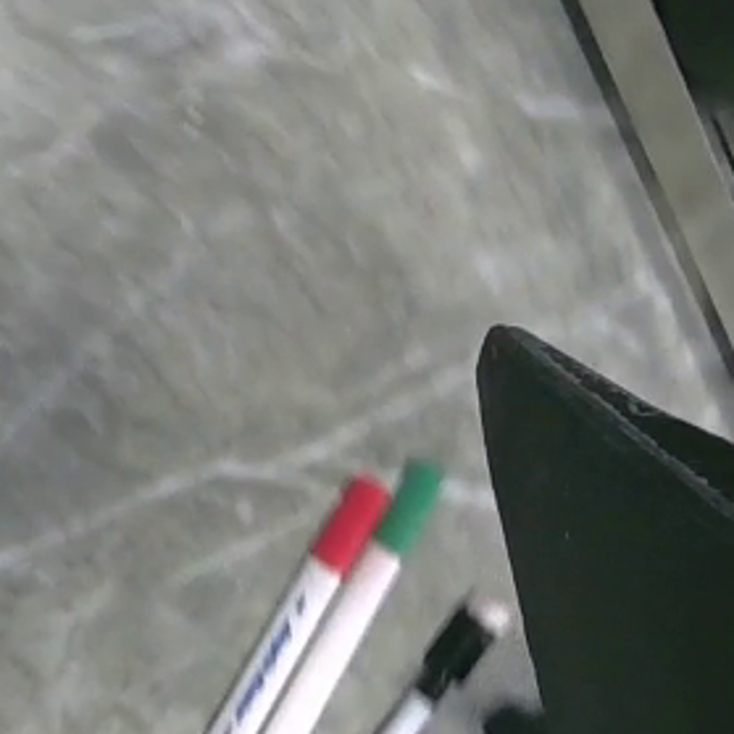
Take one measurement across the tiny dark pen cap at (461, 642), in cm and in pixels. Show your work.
Actual size ≈ 4.0 cm
Endpoints: (421, 695), (492, 603)
Apparent size = √((492 − 421)² + (695 − 603)²) = 116 px
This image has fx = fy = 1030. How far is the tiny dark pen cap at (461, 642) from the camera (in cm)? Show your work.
Distance from the camera = focal length × actual size / apparent size = 1030 × 4.0 / 116 = 35.5 cm
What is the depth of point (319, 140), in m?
0.304
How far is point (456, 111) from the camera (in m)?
0.323
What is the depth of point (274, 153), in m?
0.299
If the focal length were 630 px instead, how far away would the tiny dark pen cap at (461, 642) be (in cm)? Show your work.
Distance from the camera = focal length × actual size / apparent size = 630 × 4.0 / 116 = 21.7 cm
